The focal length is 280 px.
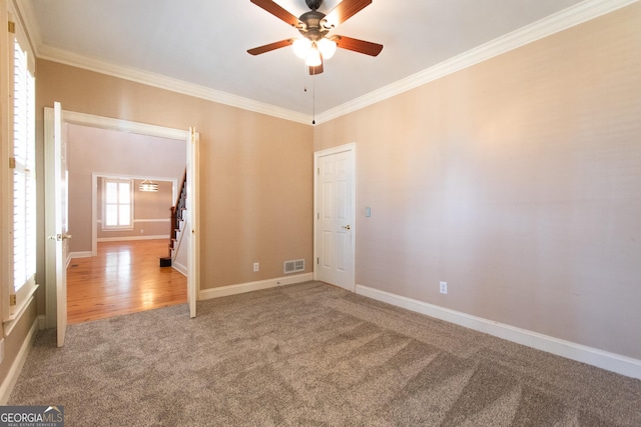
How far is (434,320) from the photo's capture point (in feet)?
9.99

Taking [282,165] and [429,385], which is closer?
[429,385]

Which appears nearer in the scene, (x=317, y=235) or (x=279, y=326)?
(x=279, y=326)

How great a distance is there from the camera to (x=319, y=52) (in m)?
2.22

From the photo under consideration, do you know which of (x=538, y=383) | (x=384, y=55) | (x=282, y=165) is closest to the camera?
(x=538, y=383)

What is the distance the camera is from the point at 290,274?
4.54 metres

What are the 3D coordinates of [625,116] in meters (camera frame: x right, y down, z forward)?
(2.26, -0.72, 2.05)

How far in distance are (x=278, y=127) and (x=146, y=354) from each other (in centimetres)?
340

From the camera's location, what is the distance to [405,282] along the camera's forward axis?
3.43 metres

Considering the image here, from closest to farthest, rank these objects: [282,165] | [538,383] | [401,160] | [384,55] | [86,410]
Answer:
1. [86,410]
2. [538,383]
3. [384,55]
4. [401,160]
5. [282,165]

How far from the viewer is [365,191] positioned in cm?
392

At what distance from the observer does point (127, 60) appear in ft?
9.86

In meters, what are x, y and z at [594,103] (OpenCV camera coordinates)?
(2.15, -0.86, 2.17)

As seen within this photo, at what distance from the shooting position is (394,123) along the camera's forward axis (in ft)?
11.7

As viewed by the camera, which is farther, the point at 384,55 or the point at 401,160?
the point at 401,160

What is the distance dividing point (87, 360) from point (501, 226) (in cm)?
377

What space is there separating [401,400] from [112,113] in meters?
3.90

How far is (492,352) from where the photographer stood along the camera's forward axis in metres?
2.37

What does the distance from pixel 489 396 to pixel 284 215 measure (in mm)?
3376

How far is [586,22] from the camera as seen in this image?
7.20 feet

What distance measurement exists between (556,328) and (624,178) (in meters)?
1.29

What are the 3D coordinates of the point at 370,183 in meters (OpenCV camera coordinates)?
(0.69, -0.42, 3.85)

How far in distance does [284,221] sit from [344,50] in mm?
2594
